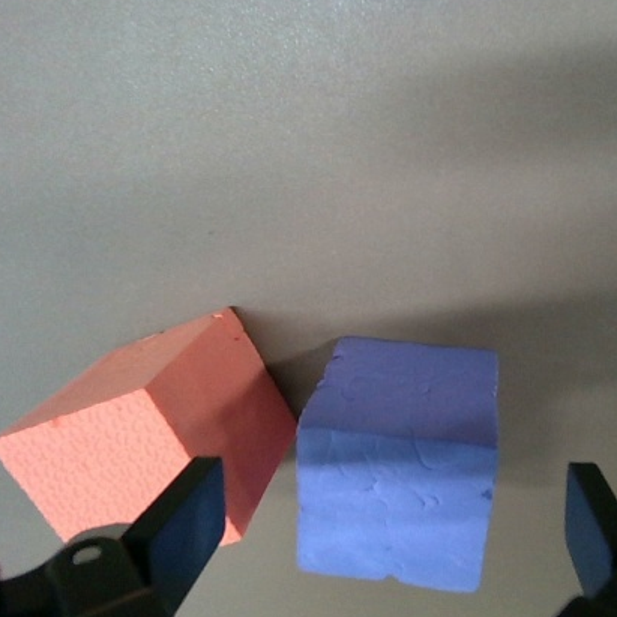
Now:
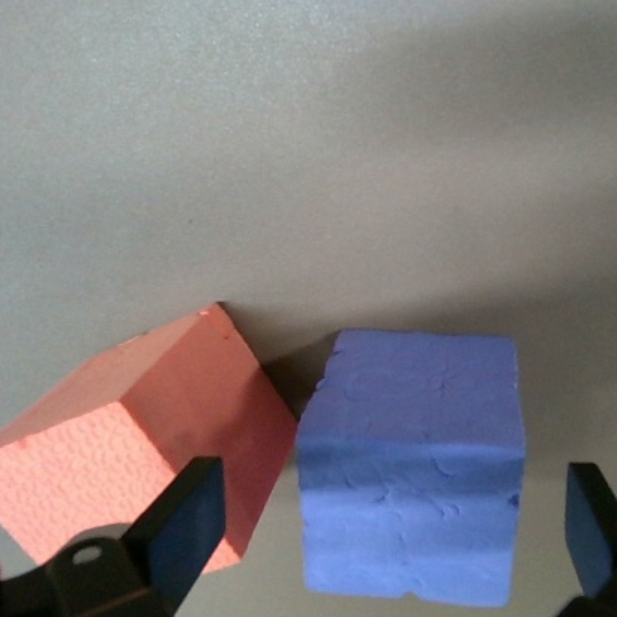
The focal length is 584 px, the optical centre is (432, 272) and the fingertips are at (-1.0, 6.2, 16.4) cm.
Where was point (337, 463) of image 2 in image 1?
[332, 454]
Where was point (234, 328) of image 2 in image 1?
[244, 330]
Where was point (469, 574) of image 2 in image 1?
[445, 560]
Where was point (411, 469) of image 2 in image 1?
[398, 462]
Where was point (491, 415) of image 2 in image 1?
[471, 417]
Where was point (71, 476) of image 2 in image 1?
[96, 454]
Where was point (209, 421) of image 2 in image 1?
[220, 412]
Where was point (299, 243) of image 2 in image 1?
[307, 257]
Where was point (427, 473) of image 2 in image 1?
[411, 467]
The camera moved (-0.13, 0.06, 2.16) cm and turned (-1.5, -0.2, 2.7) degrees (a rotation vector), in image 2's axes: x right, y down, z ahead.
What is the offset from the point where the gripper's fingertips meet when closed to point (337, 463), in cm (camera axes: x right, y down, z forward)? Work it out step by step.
In image 1: (332, 454)
Lens distortion: small
With the camera's turn undone = (332, 454) rotated by (1.5, 0.2, -2.7) degrees = (343, 442)
Shift in y = 442 - 463 = -21 px
Pixels from centre = 442 - 272 = 170 px
Depth = (focal length * move down - pixels from centre * move ahead) / shift = (584 * 0.06 - 170 * 2.16) / (-21) = (35.04 - 367.2) / (-21) = -332.16 / (-21) = 15.8 cm
Right of the camera = (x - centre x) * depth / focal length = (337 - 432) * 15.8 / 584 = -2.6 cm
Down from the camera = (y - centre y) * depth / focal length = (463 - 272) * 15.8 / 584 = 5.2 cm
From the fingertips = (right, down, depth) - fingertips = (-2.6, 5.2, 15.8) - (-1.0, 6.2, 16.4) = (-1.6, -1.0, -0.6) cm
Between the fingers? maybe
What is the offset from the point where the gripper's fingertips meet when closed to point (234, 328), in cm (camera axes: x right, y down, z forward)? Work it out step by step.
In image 1: (244, 330)
Lens distortion: small
With the camera's turn undone = (244, 330) rotated by (1.5, 0.2, -2.7) degrees = (249, 323)
Shift in x = 249 - 234 = 15 px
Pixels from centre = 249 - 432 = -183 px
Depth = (focal length * move right - pixels from centre * move ahead) / shift = (584 * (-0.13) - (-183) * 2.16) / 15 = (-75.92 - (-395.28)) / 15 = 319.36 / 15 = 21.3 cm
Right of the camera = (x - centre x) * depth / focal length = (234 - 432) * 21.3 / 584 = -7.2 cm
Down from the camera = (y - centre y) * depth / focal length = (328 - 272) * 21.3 / 584 = 2.0 cm
From the fingertips = (right, down, depth) - fingertips = (-7.2, 2.0, 21.3) - (-1.0, 6.2, 16.4) = (-6.2, -4.2, 4.9) cm
Between the fingers? no
